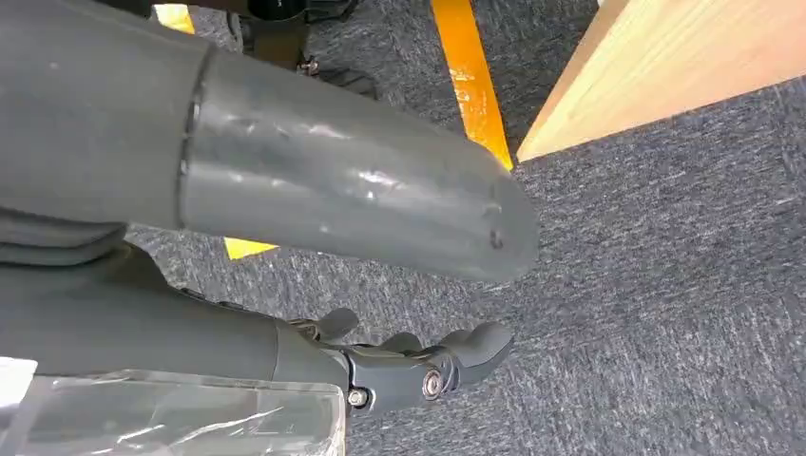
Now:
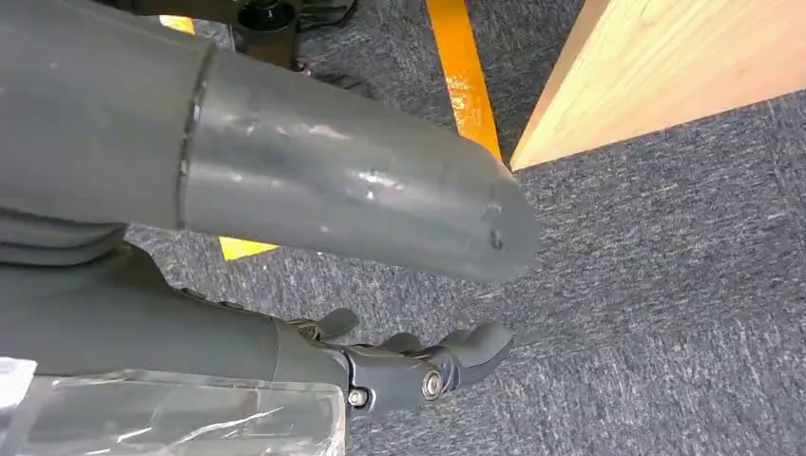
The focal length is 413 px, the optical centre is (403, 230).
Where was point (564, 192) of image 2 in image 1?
[571, 182]
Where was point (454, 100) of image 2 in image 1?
[459, 92]
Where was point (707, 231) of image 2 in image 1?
[716, 218]
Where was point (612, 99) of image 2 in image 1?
[629, 82]
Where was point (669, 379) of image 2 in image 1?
[681, 367]
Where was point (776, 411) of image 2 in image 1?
[789, 397]
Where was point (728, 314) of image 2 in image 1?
[739, 301]
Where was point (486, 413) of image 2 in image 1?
[498, 406]
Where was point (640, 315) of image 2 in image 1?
[650, 304]
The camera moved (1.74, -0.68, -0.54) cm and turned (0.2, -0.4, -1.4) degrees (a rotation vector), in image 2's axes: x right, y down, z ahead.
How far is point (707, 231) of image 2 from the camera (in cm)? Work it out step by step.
Match in image 1: (716, 218)
Lens distortion: small
With the camera's turn undone = (716, 218) rotated by (-0.2, 0.4, 1.4) degrees = (721, 227)
Disparity in x = 721 − 707 = 14 px
Pixels from centre = 721 − 403 = 318 px
Depth = (focal length × move right − pixels from centre × move ahead) / disparity = (413 × 1.74 − 318 × (-0.54)) / 14 = (718.62 − (-171.72)) / 14 = 890.34 / 14 = 63.6 cm
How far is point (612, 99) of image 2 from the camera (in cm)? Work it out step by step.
Match in image 1: (629, 82)
Lens distortion: small
With the camera's turn undone = (629, 82) rotated by (-0.2, 0.4, 1.4) degrees = (636, 89)
Disparity in x = 636 − 612 = 24 px
Pixels from centre = 636 − 403 = 233 px
Depth = (focal length × move right − pixels from centre × move ahead) / disparity = (413 × 1.74 − 233 × (-0.54)) / 24 = (718.62 − (-125.82)) / 24 = 844.44 / 24 = 35.2 cm
